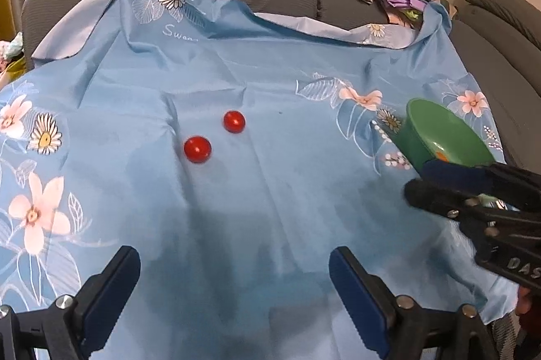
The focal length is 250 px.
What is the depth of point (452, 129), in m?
0.324
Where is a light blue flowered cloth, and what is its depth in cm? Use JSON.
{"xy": [235, 343], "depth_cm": 14.0}
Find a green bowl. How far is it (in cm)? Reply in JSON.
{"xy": [431, 132], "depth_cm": 34.5}
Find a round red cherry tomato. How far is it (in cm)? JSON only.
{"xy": [196, 147], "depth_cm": 25.9}
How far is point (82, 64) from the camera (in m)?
0.340
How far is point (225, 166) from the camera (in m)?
0.274
